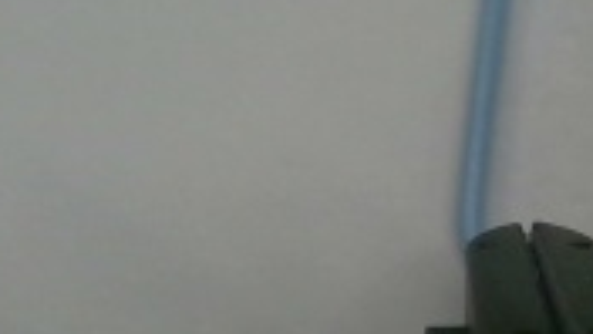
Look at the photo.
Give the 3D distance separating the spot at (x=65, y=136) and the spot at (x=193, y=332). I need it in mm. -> About 49 mm
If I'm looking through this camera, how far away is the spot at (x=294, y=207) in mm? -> About 135 mm
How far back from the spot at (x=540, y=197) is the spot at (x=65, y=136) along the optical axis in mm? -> About 41 mm
